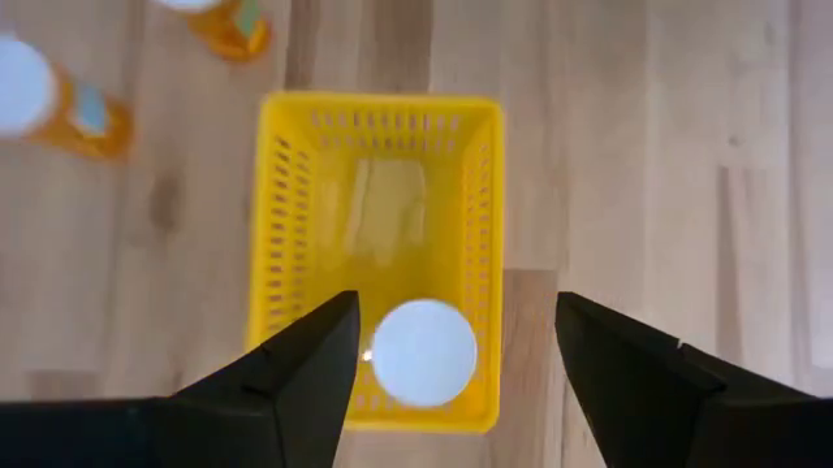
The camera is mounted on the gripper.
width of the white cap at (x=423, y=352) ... 0.045 m.
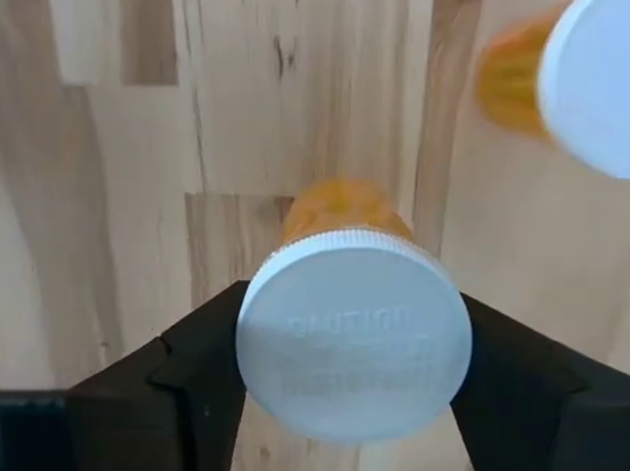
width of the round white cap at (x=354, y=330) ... 0.043 m.
